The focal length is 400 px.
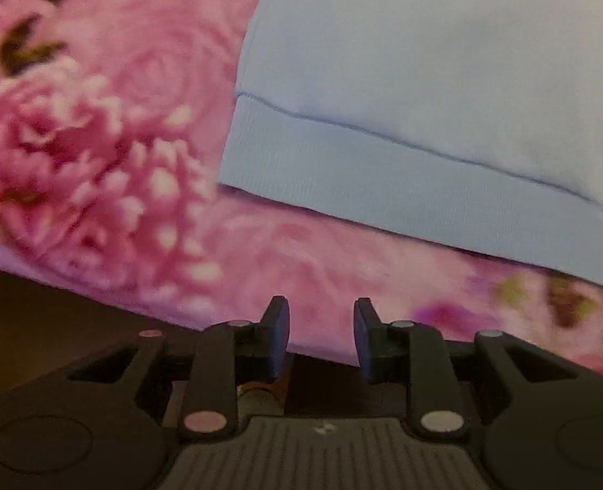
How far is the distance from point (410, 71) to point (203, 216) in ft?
0.529

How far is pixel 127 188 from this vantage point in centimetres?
21.8

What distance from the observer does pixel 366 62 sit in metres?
0.239

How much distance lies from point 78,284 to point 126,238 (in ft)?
0.154

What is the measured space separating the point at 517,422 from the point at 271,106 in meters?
0.215

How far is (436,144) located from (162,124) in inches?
6.65

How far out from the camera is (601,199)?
0.249 meters

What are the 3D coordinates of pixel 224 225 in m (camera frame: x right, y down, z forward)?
(-0.044, -0.011, 0.229)

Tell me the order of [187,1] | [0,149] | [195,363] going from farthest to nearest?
1. [187,1]
2. [0,149]
3. [195,363]

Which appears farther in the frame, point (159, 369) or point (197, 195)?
point (197, 195)

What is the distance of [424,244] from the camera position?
238 millimetres

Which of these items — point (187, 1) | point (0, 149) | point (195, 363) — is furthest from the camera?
point (187, 1)

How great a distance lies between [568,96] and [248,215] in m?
0.266

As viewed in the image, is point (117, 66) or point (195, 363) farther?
point (117, 66)

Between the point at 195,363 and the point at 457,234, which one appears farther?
the point at 457,234

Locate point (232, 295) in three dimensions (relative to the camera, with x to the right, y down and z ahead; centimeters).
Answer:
(-4.0, 2.9, 22.8)

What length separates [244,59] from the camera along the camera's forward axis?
0.765ft

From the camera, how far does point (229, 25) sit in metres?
0.237

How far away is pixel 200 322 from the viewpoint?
9.14 inches

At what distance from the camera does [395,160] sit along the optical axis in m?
0.237

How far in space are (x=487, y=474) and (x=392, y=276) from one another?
0.186m

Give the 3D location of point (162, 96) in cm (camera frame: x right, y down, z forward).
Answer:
(-8.7, -9.0, 22.6)

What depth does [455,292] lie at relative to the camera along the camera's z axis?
23.6cm
